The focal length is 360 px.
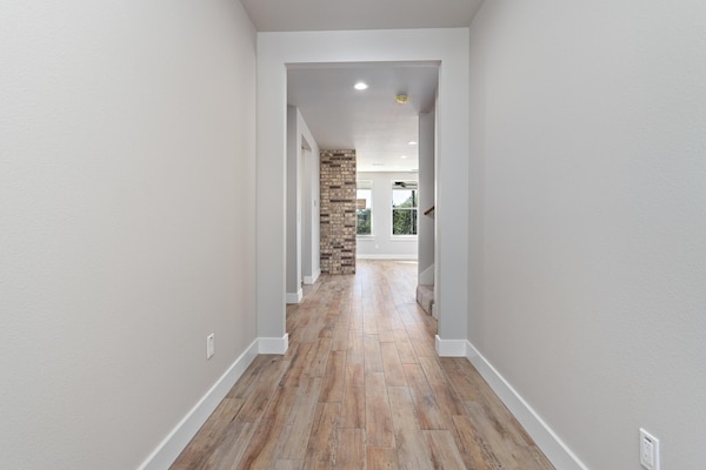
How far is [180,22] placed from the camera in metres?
1.53

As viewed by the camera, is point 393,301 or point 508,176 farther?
point 393,301

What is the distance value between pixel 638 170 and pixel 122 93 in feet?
5.19

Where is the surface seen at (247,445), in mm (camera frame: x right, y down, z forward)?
(-466, 932, 1585)

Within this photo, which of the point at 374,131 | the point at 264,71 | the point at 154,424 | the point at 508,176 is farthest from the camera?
the point at 374,131

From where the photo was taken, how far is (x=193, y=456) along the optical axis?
4.93 feet

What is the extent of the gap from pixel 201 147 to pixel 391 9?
5.24 ft

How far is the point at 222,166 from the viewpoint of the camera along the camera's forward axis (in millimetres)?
2017

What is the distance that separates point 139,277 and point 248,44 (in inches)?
76.3

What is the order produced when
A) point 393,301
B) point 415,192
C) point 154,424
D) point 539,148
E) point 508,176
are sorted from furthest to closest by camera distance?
point 415,192, point 393,301, point 508,176, point 539,148, point 154,424

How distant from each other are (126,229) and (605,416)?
1666mm

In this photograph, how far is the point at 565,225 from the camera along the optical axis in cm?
141

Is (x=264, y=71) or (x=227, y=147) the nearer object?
(x=227, y=147)

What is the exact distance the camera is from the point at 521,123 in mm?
1797

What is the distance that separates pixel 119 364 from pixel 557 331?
160cm

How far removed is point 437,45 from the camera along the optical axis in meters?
2.64

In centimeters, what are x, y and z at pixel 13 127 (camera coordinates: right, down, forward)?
(-76, -24, 79)

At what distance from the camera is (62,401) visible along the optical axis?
0.92 metres

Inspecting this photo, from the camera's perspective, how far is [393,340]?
10.1ft

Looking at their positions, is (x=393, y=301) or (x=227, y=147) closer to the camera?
(x=227, y=147)

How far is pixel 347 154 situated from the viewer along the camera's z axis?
7.26 m

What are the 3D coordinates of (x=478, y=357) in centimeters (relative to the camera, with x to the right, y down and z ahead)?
(83, 82, 241)

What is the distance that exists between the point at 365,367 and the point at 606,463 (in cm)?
151
